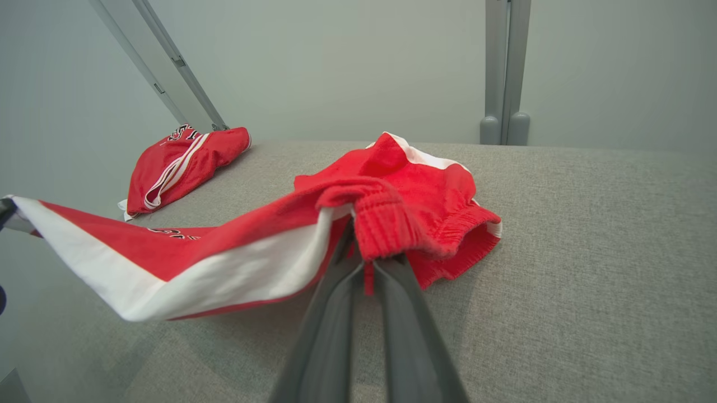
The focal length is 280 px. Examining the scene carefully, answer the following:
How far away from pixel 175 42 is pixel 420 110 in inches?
29.87

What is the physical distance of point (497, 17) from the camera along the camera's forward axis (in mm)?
463

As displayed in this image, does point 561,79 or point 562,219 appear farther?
point 561,79

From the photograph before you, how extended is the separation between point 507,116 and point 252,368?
62.3 centimetres

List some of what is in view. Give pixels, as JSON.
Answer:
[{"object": "garment", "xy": [425, 184]}]

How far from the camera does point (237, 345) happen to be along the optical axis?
224 millimetres

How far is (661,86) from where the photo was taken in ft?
1.407

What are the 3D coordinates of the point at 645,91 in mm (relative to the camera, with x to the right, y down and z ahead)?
(487, -185, 444)

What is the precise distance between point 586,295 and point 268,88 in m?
0.829

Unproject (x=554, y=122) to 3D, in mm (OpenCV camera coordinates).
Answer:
(398, -157, 549)

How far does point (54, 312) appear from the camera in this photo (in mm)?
334

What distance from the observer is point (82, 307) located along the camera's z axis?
322 mm

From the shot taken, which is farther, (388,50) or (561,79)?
(388,50)

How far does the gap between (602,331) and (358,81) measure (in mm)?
628

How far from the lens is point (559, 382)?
152 millimetres

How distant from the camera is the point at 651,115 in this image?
464mm

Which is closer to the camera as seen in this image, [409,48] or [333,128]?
[409,48]

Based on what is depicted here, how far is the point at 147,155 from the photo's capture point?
0.465m
